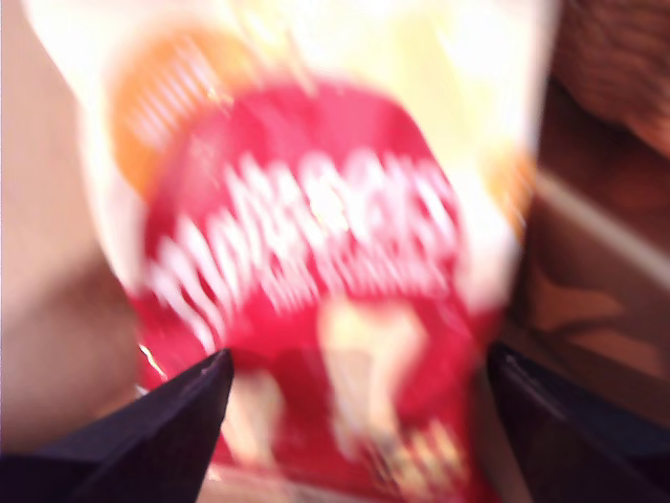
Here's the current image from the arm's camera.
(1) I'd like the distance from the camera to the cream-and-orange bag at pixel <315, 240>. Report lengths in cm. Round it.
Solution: 12 cm
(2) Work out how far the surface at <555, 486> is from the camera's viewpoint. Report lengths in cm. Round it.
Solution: 10 cm
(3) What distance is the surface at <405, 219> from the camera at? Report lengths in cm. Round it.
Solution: 11 cm
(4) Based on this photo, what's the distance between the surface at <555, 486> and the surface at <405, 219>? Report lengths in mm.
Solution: 65 mm
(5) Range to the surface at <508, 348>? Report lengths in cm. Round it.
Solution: 13 cm
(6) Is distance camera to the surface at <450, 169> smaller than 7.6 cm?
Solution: No
